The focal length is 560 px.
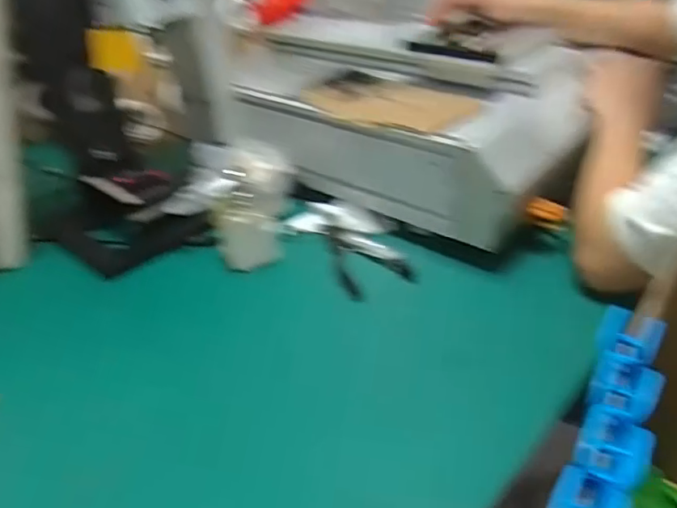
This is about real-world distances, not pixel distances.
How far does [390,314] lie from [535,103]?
0.981 ft

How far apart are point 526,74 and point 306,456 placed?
506 millimetres

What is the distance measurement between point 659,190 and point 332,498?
0.446m

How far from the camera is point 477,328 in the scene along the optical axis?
0.605 metres

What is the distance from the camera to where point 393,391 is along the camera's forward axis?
616 millimetres

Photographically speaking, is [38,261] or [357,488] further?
[38,261]

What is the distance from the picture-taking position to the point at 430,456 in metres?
0.589

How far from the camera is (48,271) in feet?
2.298

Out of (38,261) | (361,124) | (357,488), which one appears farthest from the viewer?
(38,261)

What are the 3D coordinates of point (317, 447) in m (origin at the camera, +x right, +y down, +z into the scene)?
(-0.022, 0.208, 0.603)

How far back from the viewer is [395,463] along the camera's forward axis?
59.4 cm

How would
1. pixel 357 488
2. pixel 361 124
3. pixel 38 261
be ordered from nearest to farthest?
pixel 357 488 < pixel 361 124 < pixel 38 261

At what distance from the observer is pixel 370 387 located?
2.034ft

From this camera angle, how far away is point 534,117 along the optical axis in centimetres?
62.7

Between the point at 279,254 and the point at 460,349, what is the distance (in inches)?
9.78

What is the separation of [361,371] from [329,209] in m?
0.224

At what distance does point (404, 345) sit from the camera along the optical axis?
625mm

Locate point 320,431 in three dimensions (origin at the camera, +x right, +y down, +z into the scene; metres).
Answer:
(-0.019, 0.193, 0.608)

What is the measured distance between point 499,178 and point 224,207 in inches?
12.02

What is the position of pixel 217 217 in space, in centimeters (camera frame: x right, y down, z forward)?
(-13.8, -4.2, 65.2)

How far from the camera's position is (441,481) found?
57.7cm

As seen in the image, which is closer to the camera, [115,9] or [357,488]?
[357,488]
